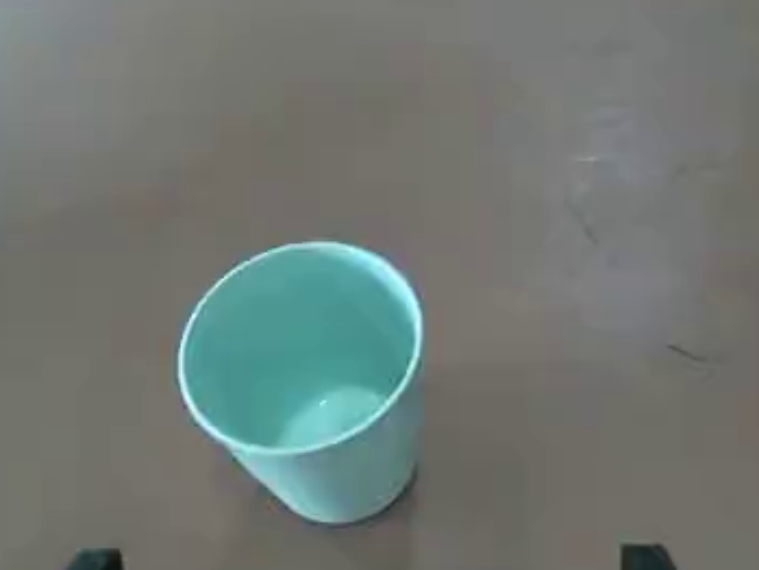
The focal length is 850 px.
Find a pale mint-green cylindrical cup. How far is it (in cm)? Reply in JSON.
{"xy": [301, 351], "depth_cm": 31.6}
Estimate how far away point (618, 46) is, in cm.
45.7
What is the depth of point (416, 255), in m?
0.380
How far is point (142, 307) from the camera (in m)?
0.376
